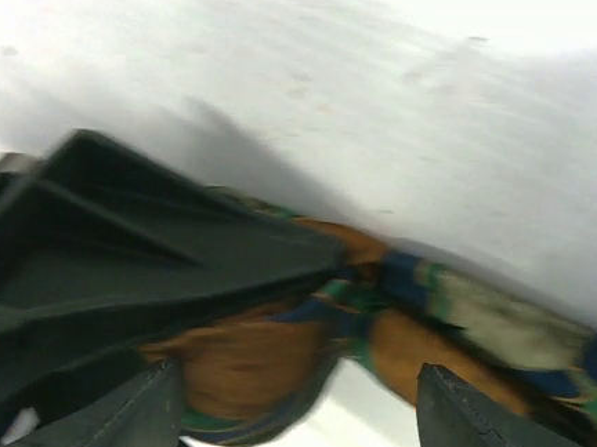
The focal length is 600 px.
Give the lateral move that would center the gripper on the fabric at x=401, y=315. Measure in cm. Use signs: + is right.

3.0

How far must the end effector move forward until its tips are level with the fabric at x=401, y=315 (cm)?

2.8

